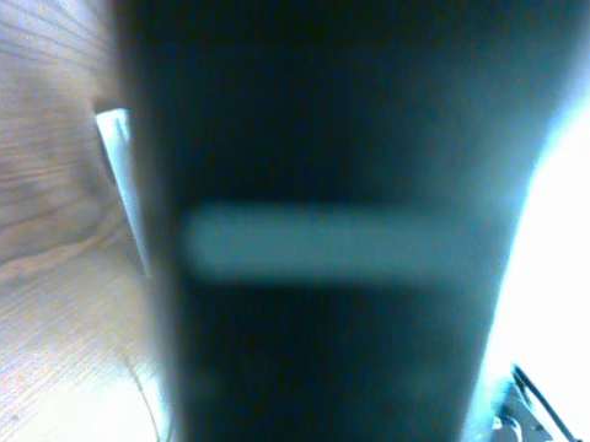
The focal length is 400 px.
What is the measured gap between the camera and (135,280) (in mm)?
469

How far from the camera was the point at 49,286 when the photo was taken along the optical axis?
1.141 feet

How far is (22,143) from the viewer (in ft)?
1.13

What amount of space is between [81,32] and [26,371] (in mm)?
363

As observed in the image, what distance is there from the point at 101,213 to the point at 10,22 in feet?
0.63

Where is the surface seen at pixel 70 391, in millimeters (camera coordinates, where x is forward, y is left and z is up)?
(349, 197, -150)

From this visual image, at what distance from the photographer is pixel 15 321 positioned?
1.016ft

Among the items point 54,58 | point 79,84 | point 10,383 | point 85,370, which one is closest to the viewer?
point 10,383

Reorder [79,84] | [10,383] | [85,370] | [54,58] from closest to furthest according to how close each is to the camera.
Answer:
[10,383] → [85,370] → [54,58] → [79,84]

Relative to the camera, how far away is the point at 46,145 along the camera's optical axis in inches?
14.60

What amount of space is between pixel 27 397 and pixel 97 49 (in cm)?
38.3

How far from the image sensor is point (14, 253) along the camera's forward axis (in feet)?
1.05

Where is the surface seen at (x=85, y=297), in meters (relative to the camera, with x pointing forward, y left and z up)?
(0.386, 0.203, -0.075)

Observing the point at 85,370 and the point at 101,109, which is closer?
the point at 85,370

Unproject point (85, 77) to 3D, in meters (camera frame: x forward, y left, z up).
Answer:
(0.444, 0.234, 0.160)

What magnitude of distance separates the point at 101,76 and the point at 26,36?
0.10m

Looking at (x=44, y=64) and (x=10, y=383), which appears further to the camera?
(x=44, y=64)

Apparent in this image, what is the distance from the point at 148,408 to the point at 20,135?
1.019 feet

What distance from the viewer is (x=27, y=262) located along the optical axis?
0.33m

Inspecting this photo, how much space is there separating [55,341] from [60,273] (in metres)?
0.06

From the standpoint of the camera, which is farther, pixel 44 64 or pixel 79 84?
pixel 79 84

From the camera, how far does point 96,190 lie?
16.87 inches

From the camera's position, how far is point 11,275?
0.31 meters
